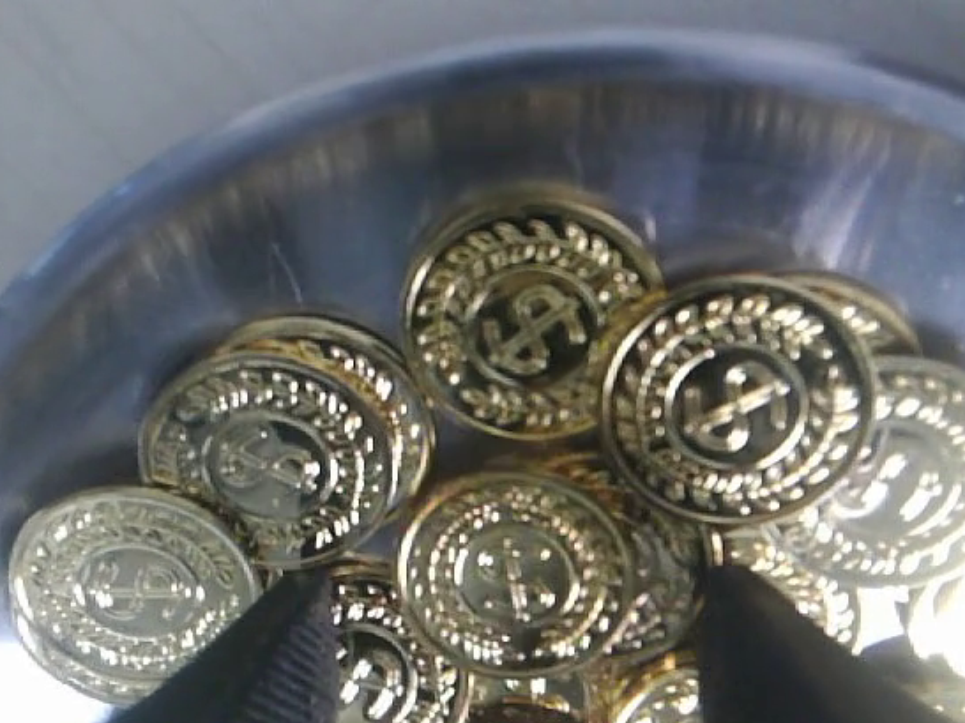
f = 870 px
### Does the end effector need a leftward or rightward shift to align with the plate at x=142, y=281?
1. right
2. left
2. left

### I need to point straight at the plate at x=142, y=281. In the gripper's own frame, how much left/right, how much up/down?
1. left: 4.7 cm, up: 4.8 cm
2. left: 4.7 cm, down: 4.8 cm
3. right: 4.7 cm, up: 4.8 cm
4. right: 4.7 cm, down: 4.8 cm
1. left: 4.7 cm, up: 4.8 cm

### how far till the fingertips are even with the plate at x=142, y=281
0.7 cm

